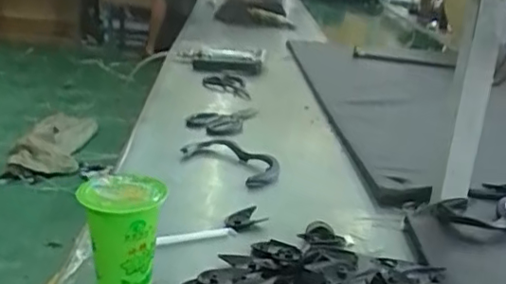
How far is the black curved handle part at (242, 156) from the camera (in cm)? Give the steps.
Endpoints: (186, 145), (277, 179)
Physical size ~ 16.9 cm
Size in the image = sqrt((277 - 186)**2 + (179 - 145)**2) = 97 px
Focal length ~ 600 px
Depth = focal length * physical size / size in the image = 600 * 16.9 / 97 = 104.5 cm
